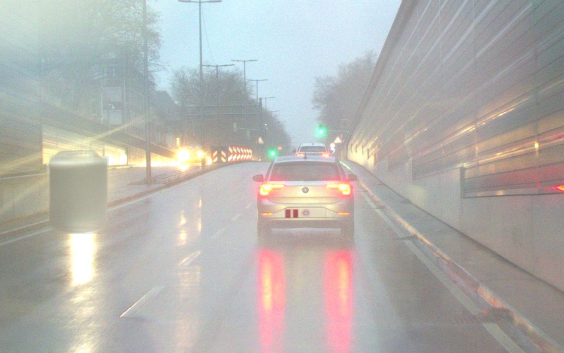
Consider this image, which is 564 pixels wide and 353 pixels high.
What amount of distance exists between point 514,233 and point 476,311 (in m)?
4.13

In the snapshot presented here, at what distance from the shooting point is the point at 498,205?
20217mm

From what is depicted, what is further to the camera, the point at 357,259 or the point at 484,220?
the point at 357,259

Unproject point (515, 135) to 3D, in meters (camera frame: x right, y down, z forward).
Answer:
(2.92, -0.52, 18.33)

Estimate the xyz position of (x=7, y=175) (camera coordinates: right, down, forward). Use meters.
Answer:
(-5.06, -0.01, 27.20)

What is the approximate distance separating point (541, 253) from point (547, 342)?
14.9ft

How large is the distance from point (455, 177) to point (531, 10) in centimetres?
1028

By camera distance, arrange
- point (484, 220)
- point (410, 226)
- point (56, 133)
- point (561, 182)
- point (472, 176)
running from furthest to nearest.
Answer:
point (56, 133)
point (410, 226)
point (472, 176)
point (484, 220)
point (561, 182)

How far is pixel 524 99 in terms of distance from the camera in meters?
17.5

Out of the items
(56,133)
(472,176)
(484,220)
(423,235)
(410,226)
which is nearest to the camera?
(484,220)

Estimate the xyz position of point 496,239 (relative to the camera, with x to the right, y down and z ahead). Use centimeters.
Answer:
(305, 89, 2092)

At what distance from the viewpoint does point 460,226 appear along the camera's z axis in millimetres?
26468

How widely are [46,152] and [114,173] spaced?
20110mm

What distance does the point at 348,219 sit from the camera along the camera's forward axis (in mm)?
24783

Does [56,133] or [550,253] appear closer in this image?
[550,253]

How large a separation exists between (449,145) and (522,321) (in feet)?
54.7

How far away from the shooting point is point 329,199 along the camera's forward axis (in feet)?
81.3

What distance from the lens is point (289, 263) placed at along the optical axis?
24775 mm

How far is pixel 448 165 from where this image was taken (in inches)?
1164

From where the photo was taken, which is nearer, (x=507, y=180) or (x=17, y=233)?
(x=507, y=180)

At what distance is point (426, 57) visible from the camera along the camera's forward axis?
3617 centimetres

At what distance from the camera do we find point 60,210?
103ft

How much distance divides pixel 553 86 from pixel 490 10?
6.03m
